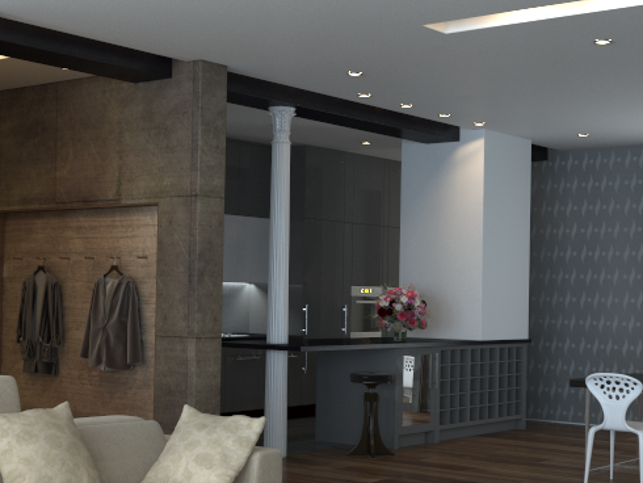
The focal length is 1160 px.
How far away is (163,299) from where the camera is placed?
8.46 metres

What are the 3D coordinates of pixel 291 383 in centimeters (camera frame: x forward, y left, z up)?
(1250, 32, -153)

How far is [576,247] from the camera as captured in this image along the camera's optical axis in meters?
12.6

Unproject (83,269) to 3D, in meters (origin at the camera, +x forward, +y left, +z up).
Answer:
(9.20, 1.87, -0.22)

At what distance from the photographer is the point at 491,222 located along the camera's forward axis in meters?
11.4

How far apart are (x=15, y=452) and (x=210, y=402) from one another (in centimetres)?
340

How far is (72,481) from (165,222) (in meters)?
3.58

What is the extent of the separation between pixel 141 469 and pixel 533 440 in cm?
617

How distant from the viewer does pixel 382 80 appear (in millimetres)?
8966

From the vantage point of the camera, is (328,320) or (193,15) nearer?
(193,15)

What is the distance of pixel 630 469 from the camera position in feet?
30.1

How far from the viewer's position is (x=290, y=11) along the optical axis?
686cm

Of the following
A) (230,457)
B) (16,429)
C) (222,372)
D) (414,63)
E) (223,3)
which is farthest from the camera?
(222,372)

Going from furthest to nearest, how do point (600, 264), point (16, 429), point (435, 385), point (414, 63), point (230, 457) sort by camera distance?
point (600, 264)
point (435, 385)
point (414, 63)
point (230, 457)
point (16, 429)

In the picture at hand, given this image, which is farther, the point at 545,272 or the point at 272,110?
the point at 545,272

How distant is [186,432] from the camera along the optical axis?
18.5 feet

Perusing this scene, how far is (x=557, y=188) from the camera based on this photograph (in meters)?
12.8

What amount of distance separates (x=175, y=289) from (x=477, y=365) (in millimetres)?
3987

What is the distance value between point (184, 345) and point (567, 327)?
569 cm

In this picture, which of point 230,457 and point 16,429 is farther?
point 230,457

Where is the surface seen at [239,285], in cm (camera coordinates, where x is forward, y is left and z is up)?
(1304, 91, -49)

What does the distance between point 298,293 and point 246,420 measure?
7121mm

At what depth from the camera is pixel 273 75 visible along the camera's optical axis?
8.86 metres
